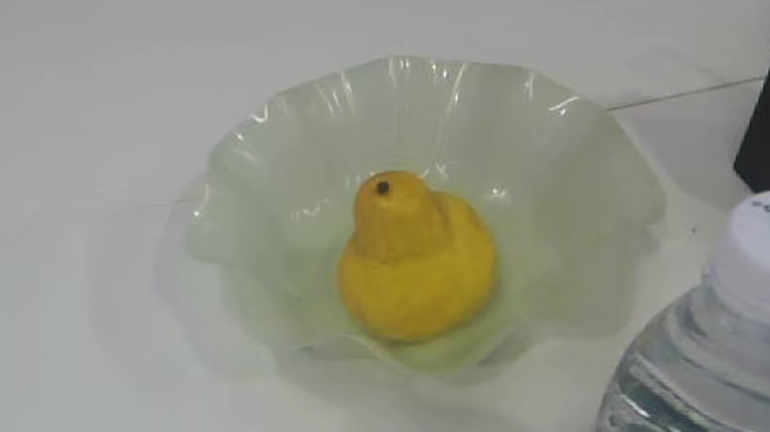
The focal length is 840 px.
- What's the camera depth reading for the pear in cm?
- 37.0 cm
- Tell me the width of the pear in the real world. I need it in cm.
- 7.0 cm
